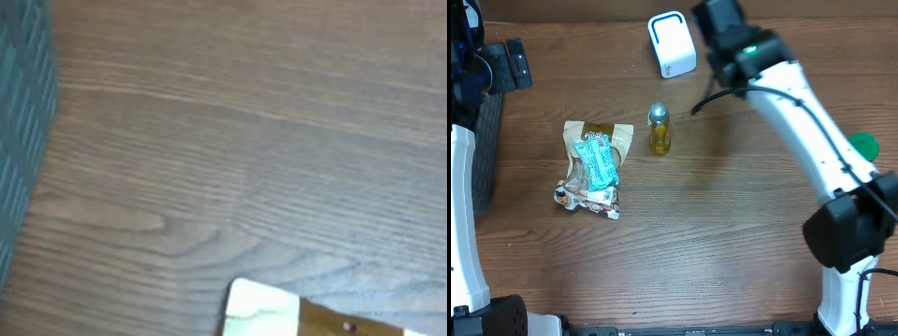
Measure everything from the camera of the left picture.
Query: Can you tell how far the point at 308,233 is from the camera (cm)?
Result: Around 44.3 cm
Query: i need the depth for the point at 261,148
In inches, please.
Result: Around 18.0 in
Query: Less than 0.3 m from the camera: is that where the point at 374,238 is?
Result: No
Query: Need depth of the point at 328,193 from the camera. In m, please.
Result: Around 0.453 m
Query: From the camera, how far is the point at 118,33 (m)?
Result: Around 0.475 m
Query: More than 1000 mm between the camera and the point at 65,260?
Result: No
